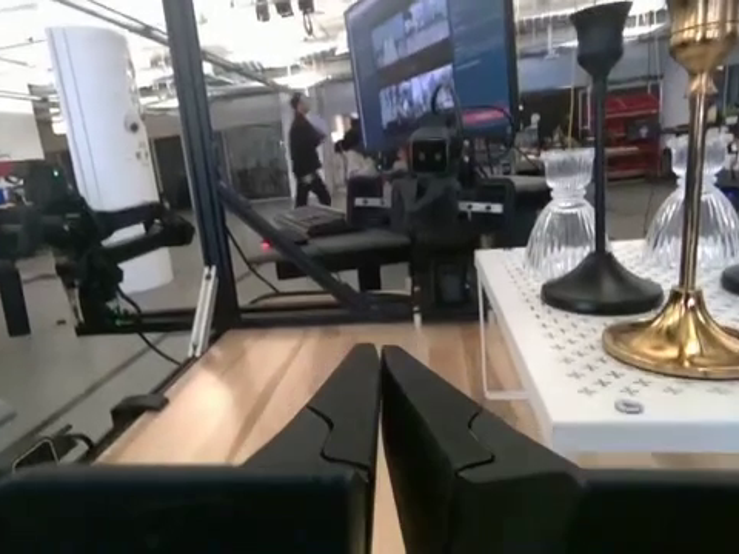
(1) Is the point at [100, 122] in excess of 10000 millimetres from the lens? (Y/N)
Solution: N
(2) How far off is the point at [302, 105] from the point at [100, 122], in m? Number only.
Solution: 1.816
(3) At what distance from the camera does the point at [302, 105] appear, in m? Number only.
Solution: 4.130
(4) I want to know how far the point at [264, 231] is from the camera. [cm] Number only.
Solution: 77.9
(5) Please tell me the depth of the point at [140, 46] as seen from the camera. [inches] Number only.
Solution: 175.6
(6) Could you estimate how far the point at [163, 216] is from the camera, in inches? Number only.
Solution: 38.9
